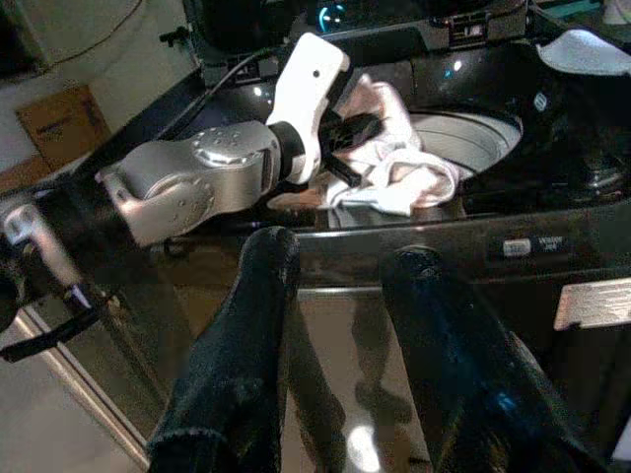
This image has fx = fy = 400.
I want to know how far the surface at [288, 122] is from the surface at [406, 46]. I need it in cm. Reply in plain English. About 33.9 cm apart.
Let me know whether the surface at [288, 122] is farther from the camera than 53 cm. no
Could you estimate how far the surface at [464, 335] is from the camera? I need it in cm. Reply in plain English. Estimated at 6.7 cm.
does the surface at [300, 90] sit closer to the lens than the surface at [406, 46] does yes
